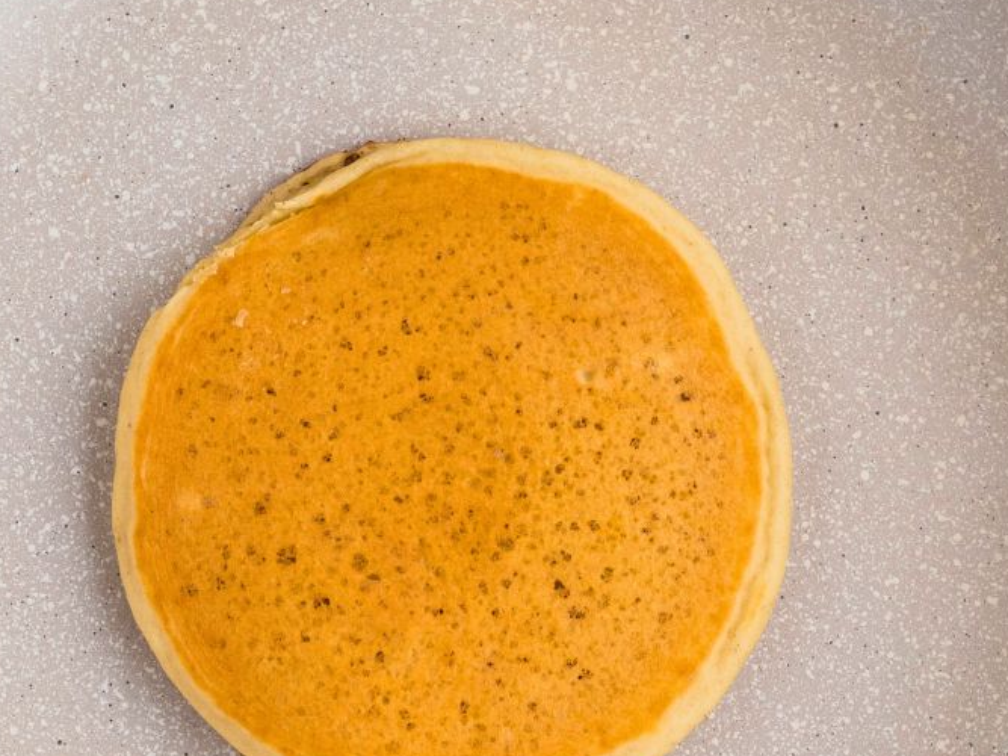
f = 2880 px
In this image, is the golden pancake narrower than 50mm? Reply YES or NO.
NO.
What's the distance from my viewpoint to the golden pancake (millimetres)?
About 455mm.
